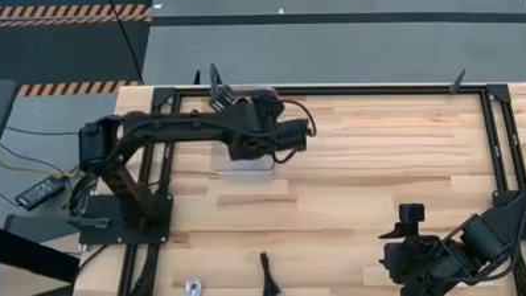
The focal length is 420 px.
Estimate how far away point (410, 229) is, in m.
0.78
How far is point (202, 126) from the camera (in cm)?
70.9
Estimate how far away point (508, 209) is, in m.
0.64
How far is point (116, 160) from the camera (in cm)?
67.7
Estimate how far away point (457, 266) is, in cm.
64.2
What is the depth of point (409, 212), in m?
0.76
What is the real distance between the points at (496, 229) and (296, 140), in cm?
38.6
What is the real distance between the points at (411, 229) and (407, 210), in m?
0.04
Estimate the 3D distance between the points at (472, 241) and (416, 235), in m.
0.15
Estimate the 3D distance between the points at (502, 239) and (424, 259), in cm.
14.6
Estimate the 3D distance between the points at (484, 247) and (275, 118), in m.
0.47
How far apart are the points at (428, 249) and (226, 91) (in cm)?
49.1
